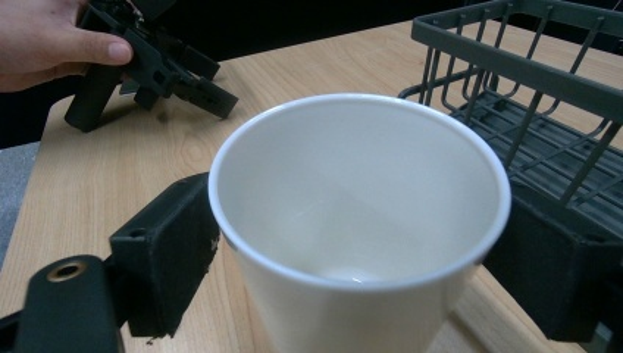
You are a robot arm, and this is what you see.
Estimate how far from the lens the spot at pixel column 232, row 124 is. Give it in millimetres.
About 297 millimetres from the camera.
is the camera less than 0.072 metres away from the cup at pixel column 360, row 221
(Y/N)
N
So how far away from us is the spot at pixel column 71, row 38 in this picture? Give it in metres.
Depth: 0.232 metres.
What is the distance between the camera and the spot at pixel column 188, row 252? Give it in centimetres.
Roughly 7.5 centimetres from the viewpoint.
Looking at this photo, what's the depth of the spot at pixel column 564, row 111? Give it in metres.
Depth: 0.281 metres.
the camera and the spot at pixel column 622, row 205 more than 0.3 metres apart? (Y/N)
N
